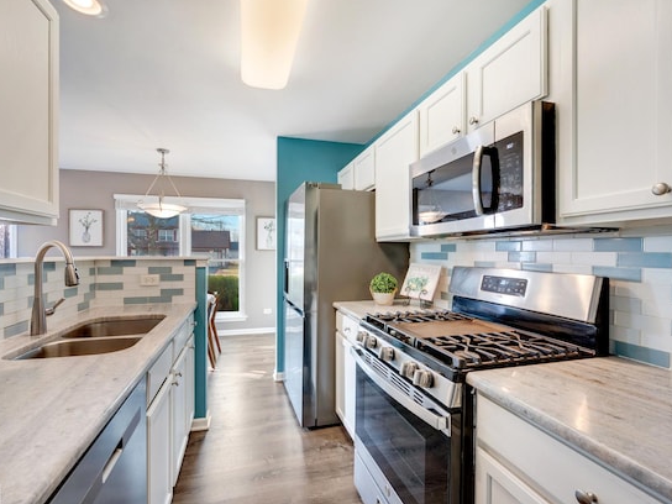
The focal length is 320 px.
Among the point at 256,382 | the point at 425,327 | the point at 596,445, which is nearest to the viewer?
the point at 596,445

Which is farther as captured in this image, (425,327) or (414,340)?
(425,327)

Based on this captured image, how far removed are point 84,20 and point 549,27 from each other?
2093 mm

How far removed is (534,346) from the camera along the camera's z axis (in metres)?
1.21

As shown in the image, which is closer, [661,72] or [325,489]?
[661,72]

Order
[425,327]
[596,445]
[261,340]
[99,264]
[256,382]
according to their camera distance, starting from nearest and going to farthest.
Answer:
[596,445] < [425,327] < [99,264] < [256,382] < [261,340]

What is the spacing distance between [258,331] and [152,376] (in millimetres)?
3885

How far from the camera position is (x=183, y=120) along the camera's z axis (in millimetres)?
2800

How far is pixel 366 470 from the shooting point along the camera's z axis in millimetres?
1567

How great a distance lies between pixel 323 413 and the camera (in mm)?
2307

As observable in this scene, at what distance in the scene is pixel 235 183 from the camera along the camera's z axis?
16.3 ft

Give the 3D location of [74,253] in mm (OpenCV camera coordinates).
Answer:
(-3773, 28, 4462)

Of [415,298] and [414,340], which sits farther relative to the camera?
[415,298]

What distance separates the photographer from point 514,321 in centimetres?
149

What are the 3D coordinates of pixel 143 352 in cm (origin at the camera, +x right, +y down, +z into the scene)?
(-72, 37, 116)

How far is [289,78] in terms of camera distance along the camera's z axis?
7.08 ft

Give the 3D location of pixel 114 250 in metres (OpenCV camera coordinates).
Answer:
(-3.27, -0.03, 4.59)

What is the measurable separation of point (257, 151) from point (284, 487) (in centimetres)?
317

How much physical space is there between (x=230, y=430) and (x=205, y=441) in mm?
186

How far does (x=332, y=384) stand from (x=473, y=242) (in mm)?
1369

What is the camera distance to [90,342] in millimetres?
1428

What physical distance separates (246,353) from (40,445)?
355 cm

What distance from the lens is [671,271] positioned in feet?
3.44
